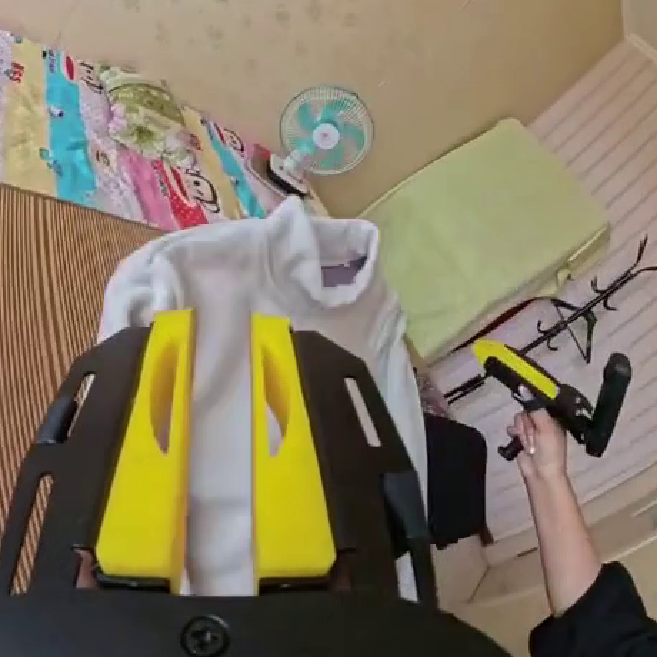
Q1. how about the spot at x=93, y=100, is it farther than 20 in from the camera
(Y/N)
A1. Y

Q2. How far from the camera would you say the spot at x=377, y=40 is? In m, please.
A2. 1.659

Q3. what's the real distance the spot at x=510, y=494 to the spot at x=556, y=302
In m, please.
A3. 1.473

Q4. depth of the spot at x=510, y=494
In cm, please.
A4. 290.2

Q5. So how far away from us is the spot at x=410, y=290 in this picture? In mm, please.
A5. 2599

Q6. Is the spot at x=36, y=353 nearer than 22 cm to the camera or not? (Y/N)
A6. N

